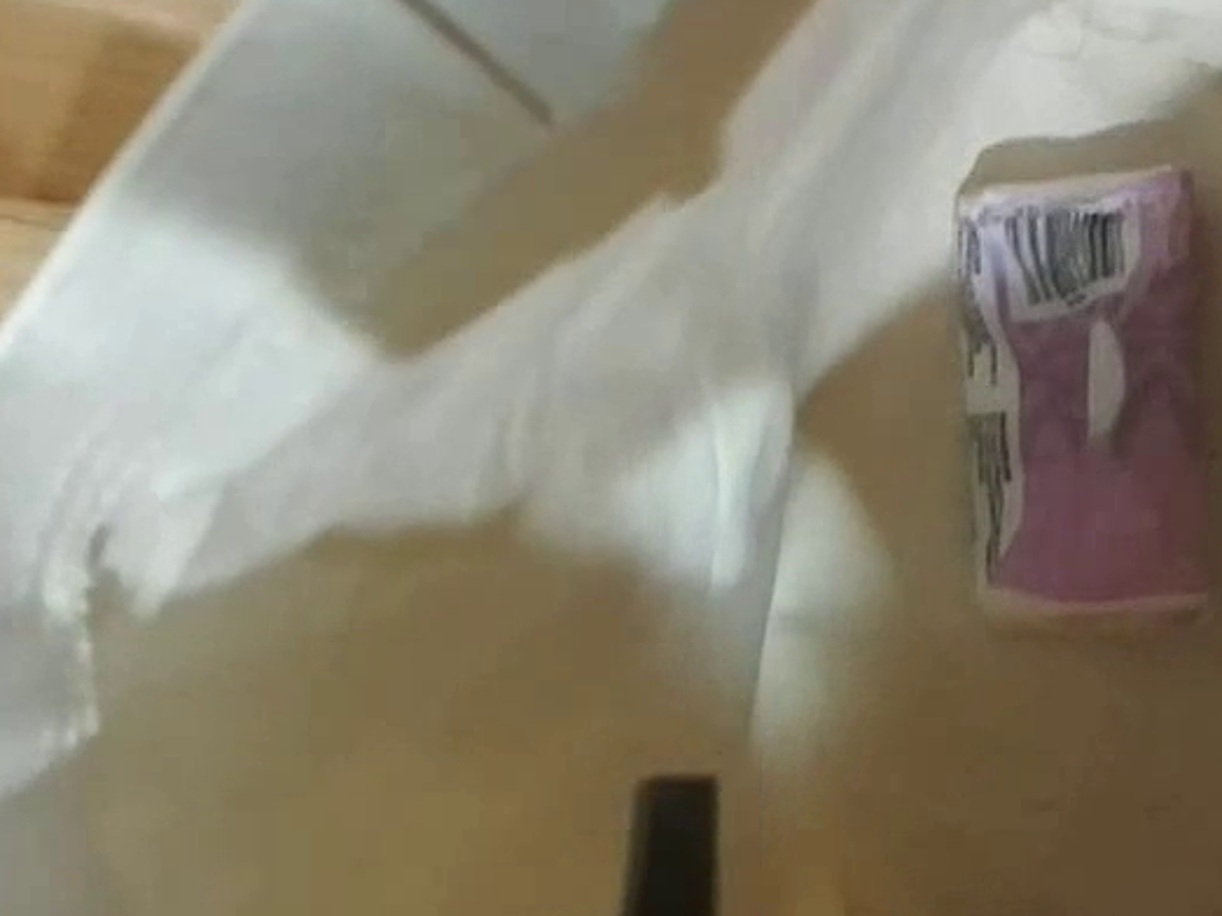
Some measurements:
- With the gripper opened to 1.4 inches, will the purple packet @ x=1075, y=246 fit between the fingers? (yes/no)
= No
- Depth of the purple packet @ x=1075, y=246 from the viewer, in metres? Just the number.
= 0.429
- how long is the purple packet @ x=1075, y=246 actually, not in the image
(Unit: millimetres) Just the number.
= 110
